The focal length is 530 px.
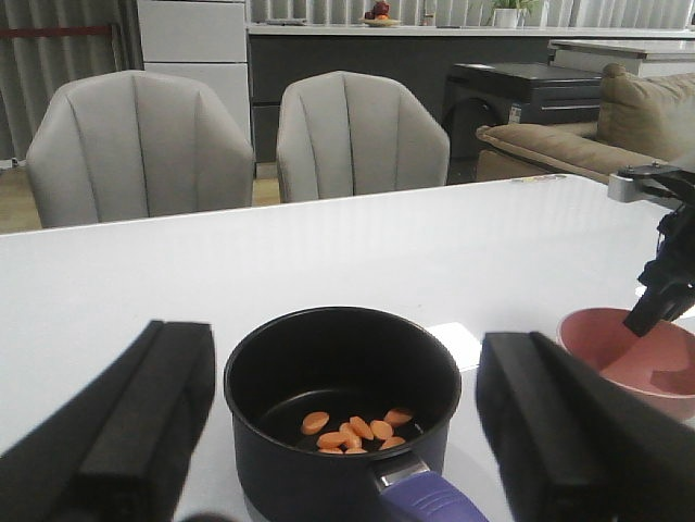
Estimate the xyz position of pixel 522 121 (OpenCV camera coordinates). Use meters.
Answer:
(0.608, -0.402, 1.865)

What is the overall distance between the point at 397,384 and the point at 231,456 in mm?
145

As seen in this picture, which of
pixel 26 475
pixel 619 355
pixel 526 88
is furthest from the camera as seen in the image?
pixel 526 88

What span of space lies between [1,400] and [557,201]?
0.879m

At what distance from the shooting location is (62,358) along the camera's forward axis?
1.713ft

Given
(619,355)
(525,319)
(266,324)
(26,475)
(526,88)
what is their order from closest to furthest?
(26,475), (266,324), (619,355), (525,319), (526,88)

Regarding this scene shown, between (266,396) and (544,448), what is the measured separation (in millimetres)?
395

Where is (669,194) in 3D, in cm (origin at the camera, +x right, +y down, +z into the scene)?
(28.5, -3.8, 47.7)

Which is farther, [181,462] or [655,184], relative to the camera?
[655,184]

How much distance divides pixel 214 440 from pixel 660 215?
0.837 m

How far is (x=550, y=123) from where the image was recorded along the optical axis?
1887mm

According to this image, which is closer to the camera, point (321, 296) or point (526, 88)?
point (321, 296)

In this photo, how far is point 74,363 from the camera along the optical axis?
516 mm

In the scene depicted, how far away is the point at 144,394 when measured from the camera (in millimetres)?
85

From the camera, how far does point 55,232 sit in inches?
31.00

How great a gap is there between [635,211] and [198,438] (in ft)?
3.291

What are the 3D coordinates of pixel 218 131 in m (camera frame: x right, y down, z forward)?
(-0.295, -0.240, 1.214)

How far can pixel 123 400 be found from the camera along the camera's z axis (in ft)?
0.272

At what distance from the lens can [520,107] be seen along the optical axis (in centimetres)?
186.2

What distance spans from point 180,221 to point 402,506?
2.134ft

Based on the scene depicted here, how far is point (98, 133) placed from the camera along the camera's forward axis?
115.9 centimetres

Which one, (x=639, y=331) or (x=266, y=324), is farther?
(x=639, y=331)

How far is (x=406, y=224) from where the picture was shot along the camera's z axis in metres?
0.854
